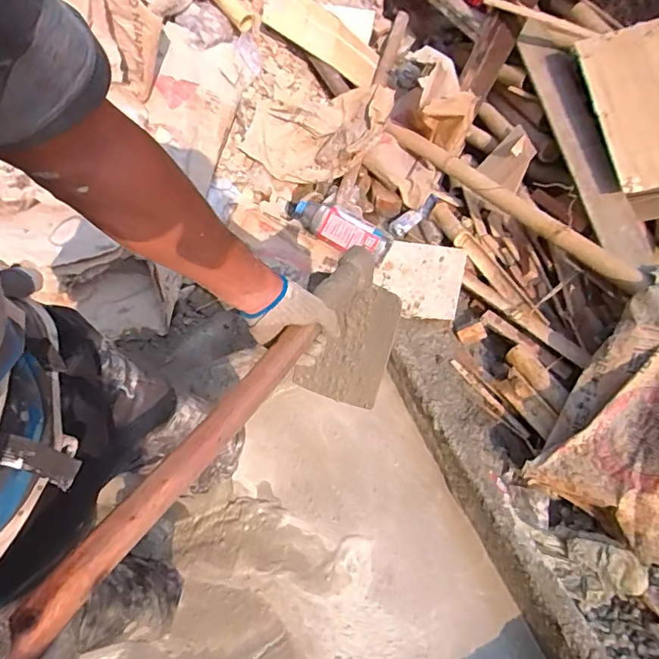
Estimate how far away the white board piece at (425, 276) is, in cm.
158.4
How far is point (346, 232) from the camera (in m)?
1.470
